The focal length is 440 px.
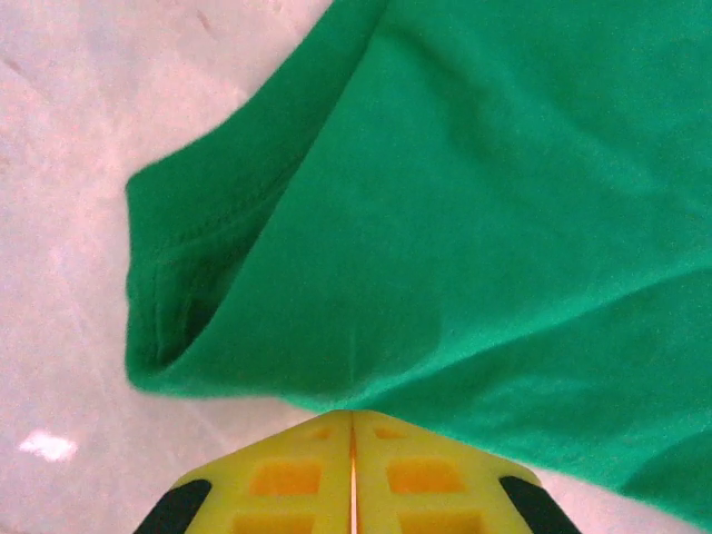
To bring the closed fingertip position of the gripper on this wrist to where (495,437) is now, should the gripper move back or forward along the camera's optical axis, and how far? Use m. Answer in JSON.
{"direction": "forward", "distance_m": 0.020}

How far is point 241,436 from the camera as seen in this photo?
107 mm

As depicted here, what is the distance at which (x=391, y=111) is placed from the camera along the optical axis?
4.16 inches

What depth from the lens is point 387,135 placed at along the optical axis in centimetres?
10.6

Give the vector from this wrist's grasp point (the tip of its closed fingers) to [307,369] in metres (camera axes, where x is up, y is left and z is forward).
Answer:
(0.012, 0.011, 0.009)

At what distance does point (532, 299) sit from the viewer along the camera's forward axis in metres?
0.111

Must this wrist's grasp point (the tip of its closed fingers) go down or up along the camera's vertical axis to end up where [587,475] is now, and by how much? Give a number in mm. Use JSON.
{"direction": "down", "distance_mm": 23}

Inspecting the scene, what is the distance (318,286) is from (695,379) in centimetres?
11.0

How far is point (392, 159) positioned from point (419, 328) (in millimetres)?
41

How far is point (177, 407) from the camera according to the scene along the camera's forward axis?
4.07 inches

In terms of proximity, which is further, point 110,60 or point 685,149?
point 685,149

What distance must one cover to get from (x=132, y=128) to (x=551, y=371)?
0.392 ft

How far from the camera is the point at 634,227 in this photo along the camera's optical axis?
0.119 m

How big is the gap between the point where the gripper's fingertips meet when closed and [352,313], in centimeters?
2.7

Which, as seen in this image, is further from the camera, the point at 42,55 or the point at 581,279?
the point at 581,279

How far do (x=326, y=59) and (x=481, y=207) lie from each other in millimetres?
52

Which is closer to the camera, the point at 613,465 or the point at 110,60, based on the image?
the point at 110,60

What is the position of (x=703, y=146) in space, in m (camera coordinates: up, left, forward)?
(0.035, -0.100, 0.123)

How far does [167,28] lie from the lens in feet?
0.321

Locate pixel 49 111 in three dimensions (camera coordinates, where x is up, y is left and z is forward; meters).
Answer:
(0.034, 0.065, 0.094)

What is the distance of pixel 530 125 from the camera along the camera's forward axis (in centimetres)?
11.3

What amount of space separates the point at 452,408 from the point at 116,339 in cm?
8.2

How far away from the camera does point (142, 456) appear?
0.336ft

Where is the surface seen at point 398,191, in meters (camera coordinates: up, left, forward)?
(0.019, -0.012, 0.106)

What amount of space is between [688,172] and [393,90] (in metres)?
0.088
